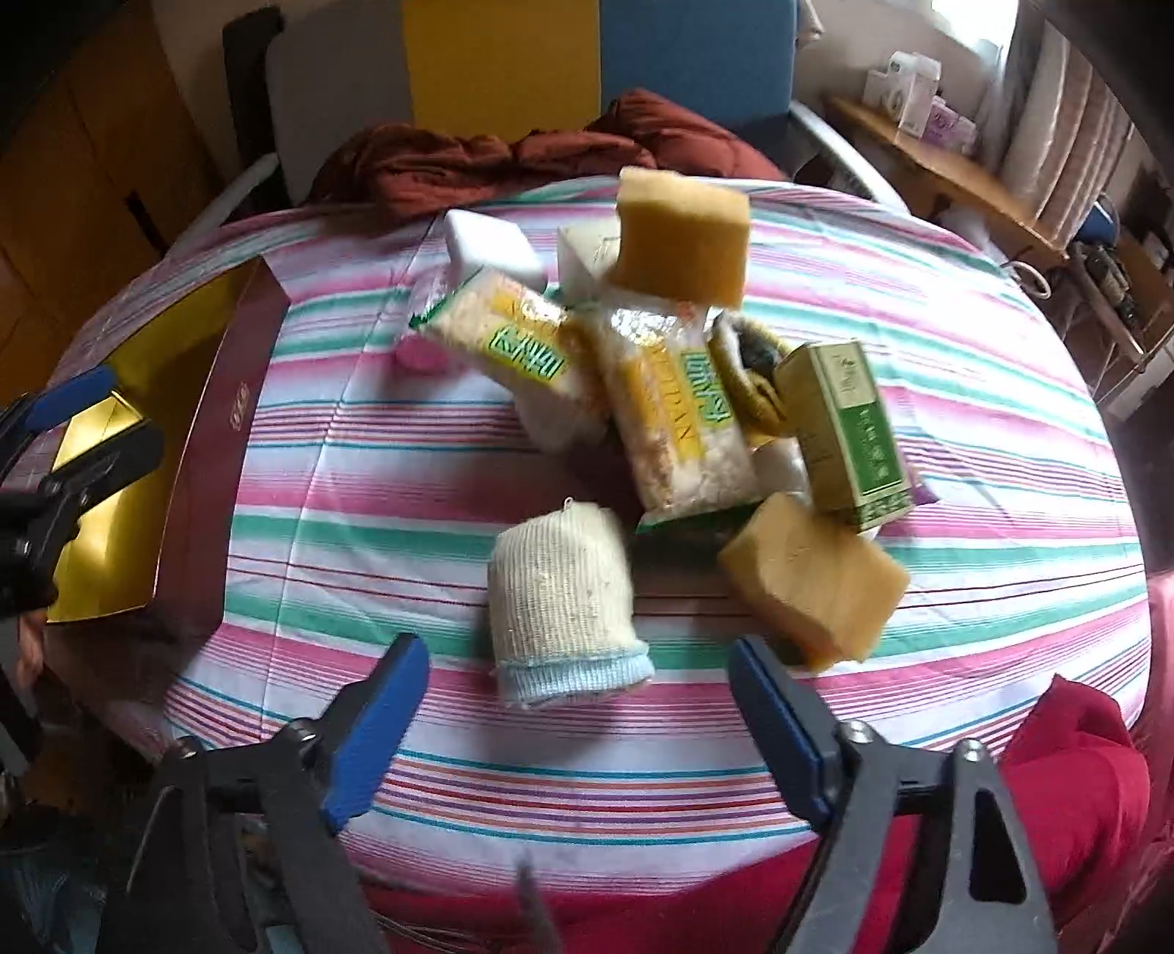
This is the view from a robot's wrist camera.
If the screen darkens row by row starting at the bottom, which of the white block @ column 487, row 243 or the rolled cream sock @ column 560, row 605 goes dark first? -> The rolled cream sock
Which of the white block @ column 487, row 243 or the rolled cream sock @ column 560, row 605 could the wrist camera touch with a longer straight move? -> The white block
